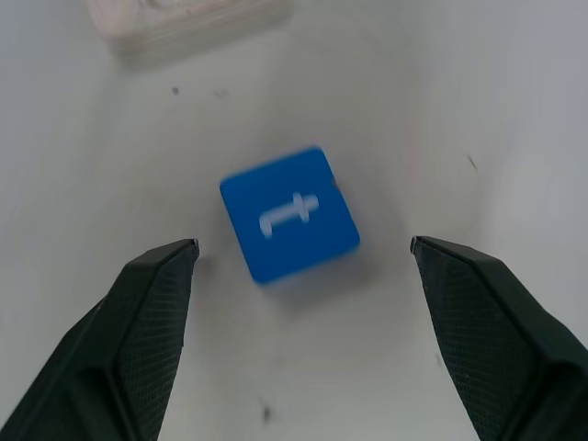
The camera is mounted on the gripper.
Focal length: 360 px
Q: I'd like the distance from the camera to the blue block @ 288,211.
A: approx. 4 inches
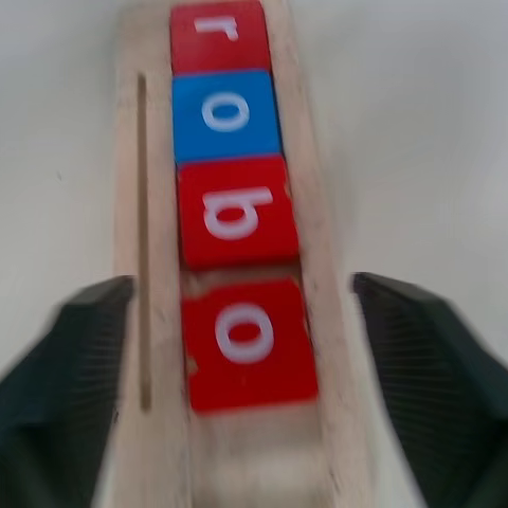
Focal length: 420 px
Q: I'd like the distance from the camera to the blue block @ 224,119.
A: approx. 5 inches
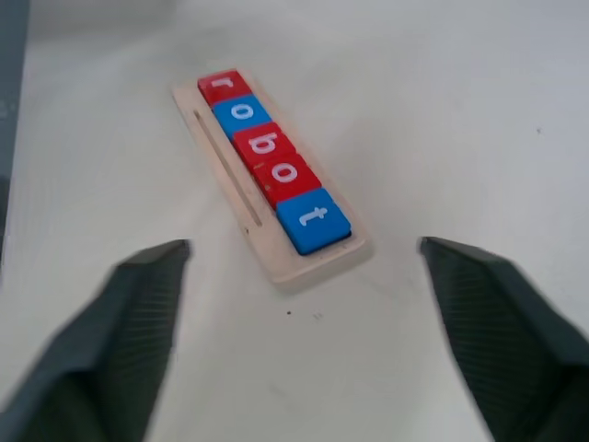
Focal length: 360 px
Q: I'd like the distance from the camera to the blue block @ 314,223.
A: approx. 8 inches
